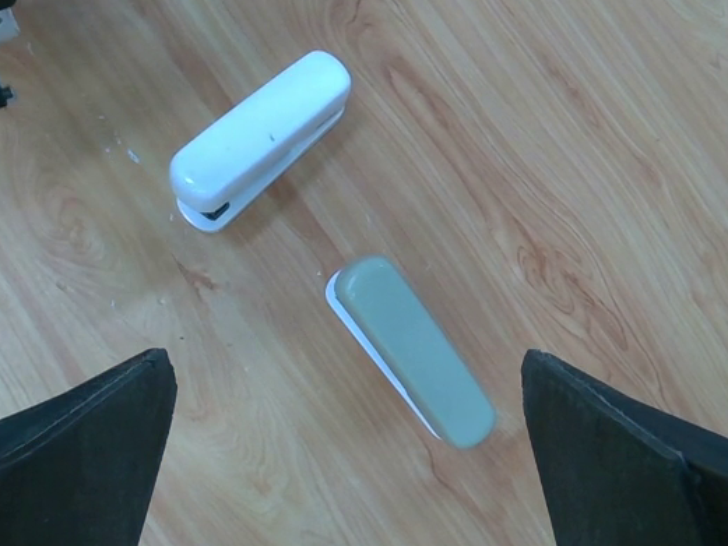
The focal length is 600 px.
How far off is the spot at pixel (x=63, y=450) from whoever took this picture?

91 mm

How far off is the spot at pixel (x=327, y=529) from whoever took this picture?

301 mm

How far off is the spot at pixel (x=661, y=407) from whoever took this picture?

336 mm

